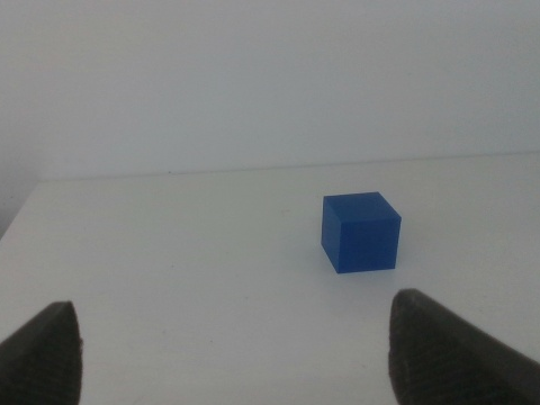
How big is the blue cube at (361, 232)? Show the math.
Actual size: about 6.9 cm
Opposite edges: (358, 193), (365, 270)
Size in the image = sqrt((365 - 358)^2 + (270 - 193)^2) = 77 px
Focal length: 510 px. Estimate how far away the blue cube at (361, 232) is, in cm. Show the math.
Distance from the camera = focal length * actual size / size in the image = 510 * 6.9 / 77 = 45.7 cm
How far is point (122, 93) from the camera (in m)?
0.587
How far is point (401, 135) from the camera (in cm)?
63.6
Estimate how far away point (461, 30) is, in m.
0.584
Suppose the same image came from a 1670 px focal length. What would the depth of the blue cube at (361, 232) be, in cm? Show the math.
Distance from the camera = focal length * actual size / size in the image = 1670 * 6.9 / 77 = 149.6 cm
